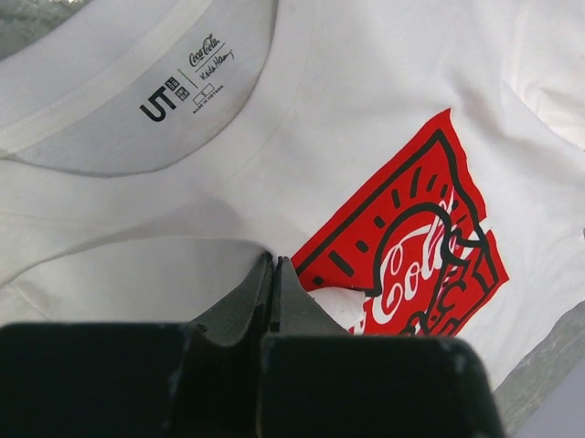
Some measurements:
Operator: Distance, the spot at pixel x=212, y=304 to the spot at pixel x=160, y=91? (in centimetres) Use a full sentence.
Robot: The actual distance between the spot at pixel x=212, y=304 and the spot at pixel x=160, y=91 is close to 12.9cm.
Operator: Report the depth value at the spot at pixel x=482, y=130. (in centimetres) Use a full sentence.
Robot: The spot at pixel x=482, y=130 appears at a camera distance of 27.4cm.
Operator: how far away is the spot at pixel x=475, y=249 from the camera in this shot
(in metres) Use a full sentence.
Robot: From the viewpoint of this photo, the spot at pixel x=475, y=249 is 0.340m away.
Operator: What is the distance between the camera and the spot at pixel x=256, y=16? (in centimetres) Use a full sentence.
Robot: Relative to the camera, the spot at pixel x=256, y=16 sits at a depth of 16.5cm.
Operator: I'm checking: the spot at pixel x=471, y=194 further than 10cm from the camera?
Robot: Yes.
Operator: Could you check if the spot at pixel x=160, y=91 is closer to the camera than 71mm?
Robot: No.
